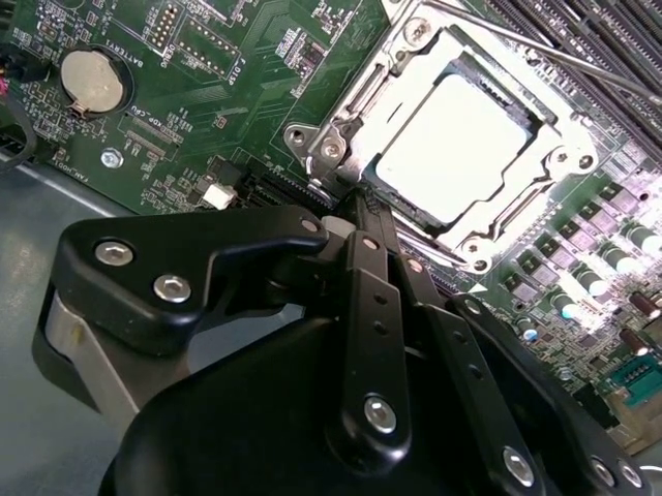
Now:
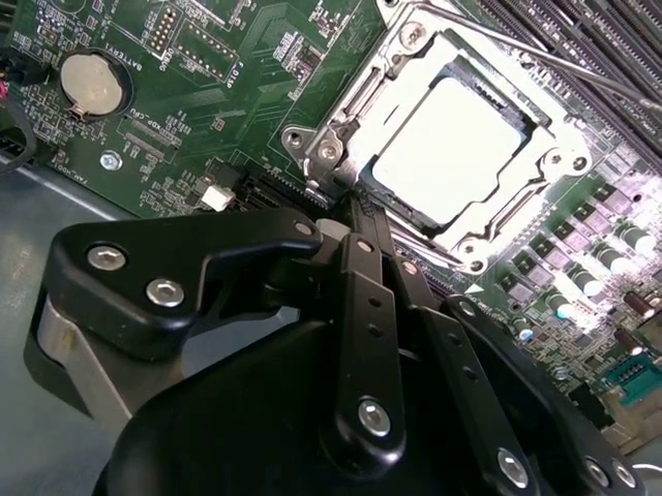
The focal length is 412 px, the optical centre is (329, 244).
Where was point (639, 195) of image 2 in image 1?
[646, 194]
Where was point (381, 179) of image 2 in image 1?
[384, 177]
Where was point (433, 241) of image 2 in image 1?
[437, 240]
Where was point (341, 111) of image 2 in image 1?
[345, 108]
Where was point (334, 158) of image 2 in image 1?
[337, 156]
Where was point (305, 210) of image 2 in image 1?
[309, 208]
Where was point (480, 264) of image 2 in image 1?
[484, 263]
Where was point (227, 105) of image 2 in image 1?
[228, 103]
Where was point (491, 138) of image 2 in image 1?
[496, 137]
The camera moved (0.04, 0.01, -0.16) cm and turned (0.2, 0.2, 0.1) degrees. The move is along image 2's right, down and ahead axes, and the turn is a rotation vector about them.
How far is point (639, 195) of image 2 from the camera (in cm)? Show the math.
Same point in image 1: (646, 194)
Lens distortion: small
With the camera's turn undone = (646, 194) rotated by (-0.2, -0.2, -0.1) degrees = (643, 195)
Shift in x = 643 − 639 = 4 px, too small to triangulate
Estimated depth ≈ 16.5 cm
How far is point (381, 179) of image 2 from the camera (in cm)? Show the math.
Same point in image 1: (384, 177)
Lens distortion: small
With the camera's turn undone = (384, 177) rotated by (-0.2, -0.2, -0.1) degrees = (382, 178)
Shift in x = 382 − 381 = 1 px, too small to triangulate
Estimated depth ≈ 15.2 cm
